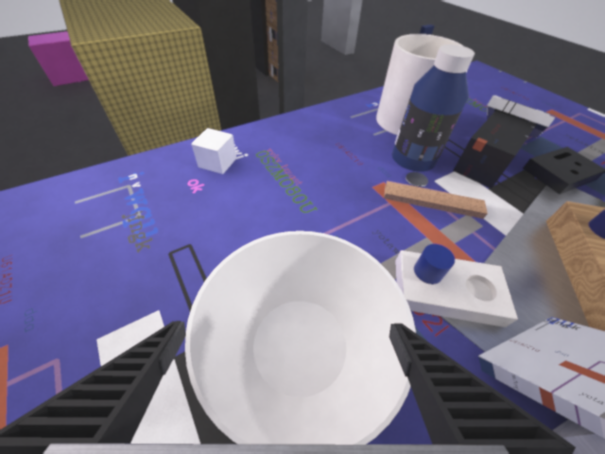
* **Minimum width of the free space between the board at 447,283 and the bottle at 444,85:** 13.0 cm
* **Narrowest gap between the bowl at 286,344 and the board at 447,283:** 3.1 cm
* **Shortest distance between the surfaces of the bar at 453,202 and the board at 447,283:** 6.9 cm
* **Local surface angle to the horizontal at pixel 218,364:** 55 deg
